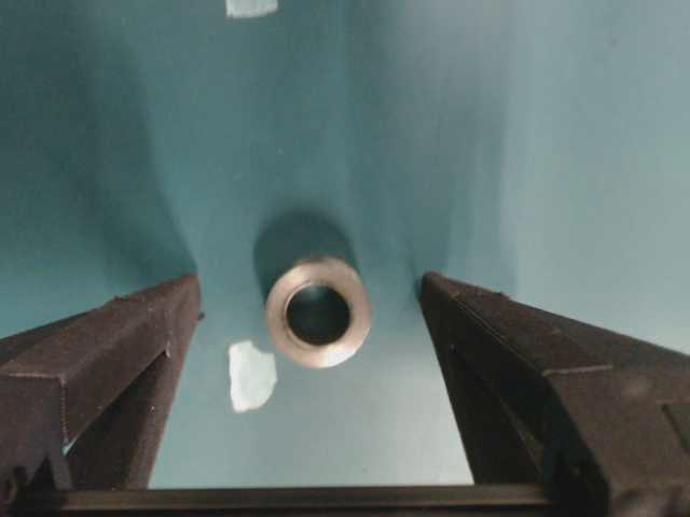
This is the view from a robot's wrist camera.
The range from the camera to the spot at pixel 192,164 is 15.3 cm.
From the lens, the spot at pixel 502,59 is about 15.2 cm away.
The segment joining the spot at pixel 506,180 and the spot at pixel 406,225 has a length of 2.5 cm.
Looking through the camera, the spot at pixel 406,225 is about 15.8 cm away.
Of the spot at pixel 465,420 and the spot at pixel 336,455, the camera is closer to the spot at pixel 465,420.
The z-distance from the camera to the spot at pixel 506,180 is 15.7 cm.
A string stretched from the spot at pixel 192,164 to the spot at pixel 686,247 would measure 11.7 cm.
